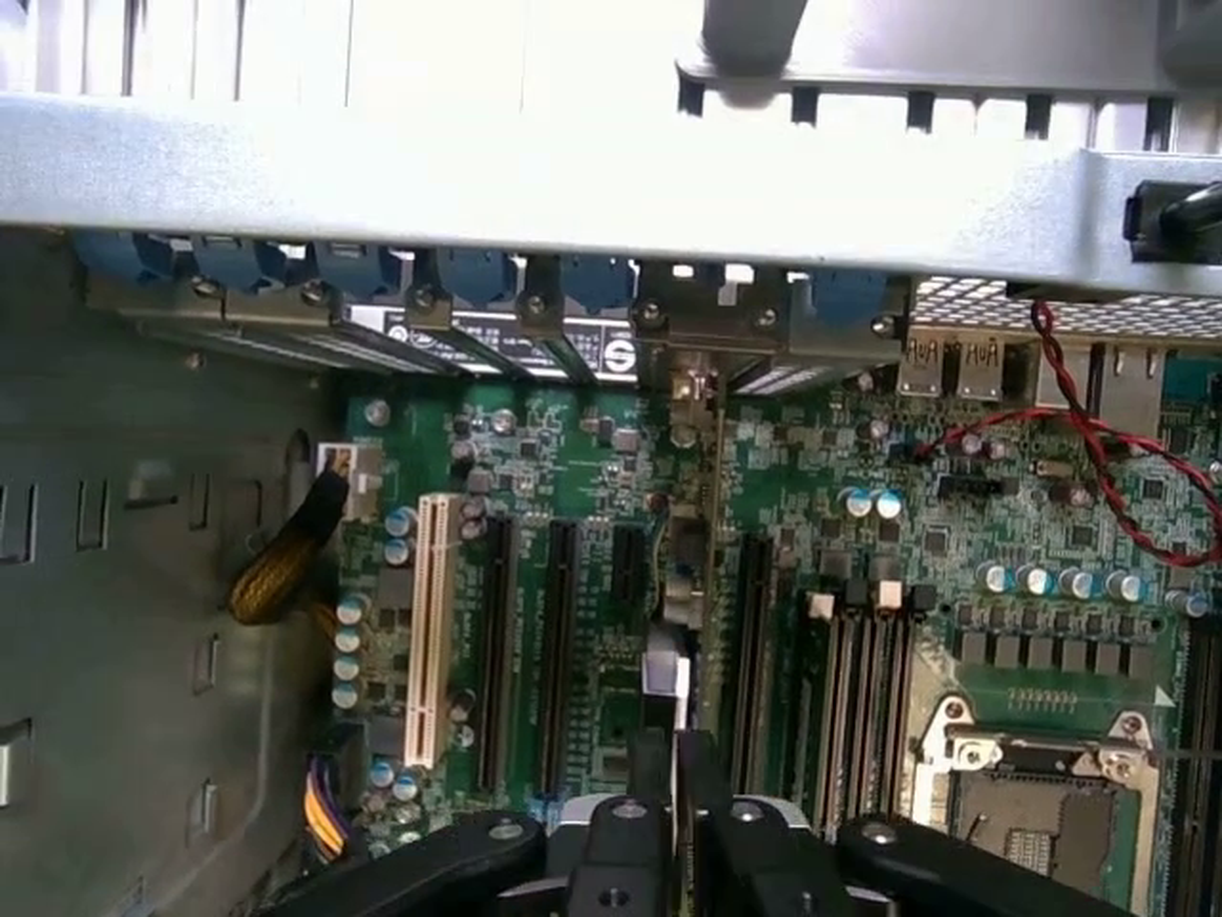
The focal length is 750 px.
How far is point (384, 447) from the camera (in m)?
0.248
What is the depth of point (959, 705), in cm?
24.1
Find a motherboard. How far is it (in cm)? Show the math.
Pixel: (936, 639)
Edge pixels: (342, 593), (1187, 661)
Size in pixels = √((1187 − 342)² + (661 − 593)²) = 848 px
Physical size ≈ 27.4 cm
Distance from the camera = focal length × physical size ÷ size in pixels = 750 × 27.4 ÷ 848 = 24.2 cm
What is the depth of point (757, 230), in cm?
9.1
